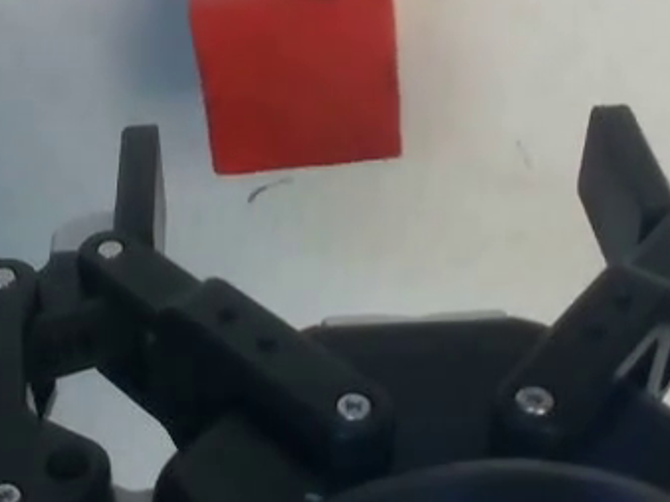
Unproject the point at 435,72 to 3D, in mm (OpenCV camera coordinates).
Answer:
(29, -52, 357)

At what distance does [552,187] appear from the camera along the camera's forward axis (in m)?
0.382

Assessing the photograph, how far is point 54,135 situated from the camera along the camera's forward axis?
0.363 meters

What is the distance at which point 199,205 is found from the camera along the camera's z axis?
37.9cm

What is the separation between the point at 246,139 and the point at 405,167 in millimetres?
80

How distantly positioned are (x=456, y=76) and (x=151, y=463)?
0.615 feet

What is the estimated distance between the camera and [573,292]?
406 millimetres

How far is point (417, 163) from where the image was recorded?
37.5cm

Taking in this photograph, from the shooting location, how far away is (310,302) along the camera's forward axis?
15.90 inches

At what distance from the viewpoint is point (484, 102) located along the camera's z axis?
36.4 cm

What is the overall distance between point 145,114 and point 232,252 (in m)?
0.057

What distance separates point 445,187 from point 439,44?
1.90 inches

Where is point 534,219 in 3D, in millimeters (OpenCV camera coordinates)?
(62, -10, 389)

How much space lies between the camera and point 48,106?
0.357 m

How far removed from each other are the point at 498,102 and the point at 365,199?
1.97 inches

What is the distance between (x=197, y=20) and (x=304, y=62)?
2.8 cm

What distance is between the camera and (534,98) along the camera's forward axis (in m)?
0.364

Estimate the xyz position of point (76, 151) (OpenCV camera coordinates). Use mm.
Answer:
(-79, -31, 366)
